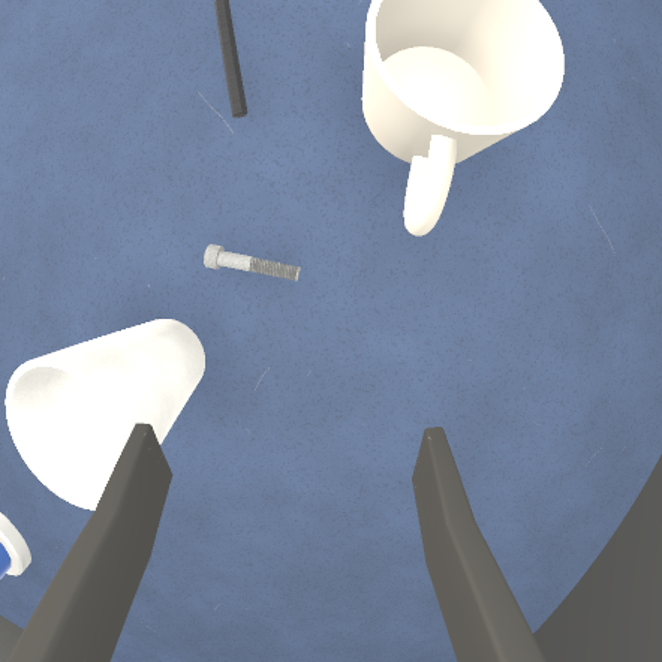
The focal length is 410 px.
To bring the tool in line with the mug at (454, 71), nudge it right.
Centering the tool tip on the cup at (80, 421) calls for a sideways translation of 11.1 cm to the left.
Along where the gripper points, the separation between its tips and the bolt is 12.1 cm.
The straight-line distance between the gripper tips and the driver bit is 19.7 cm.
The gripper's remaining advance to be level with the cup at (80, 421) is 5.0 cm.
Depth-wise, along the approach, point (550, 276) lies in front of the fingers by 11.8 cm.
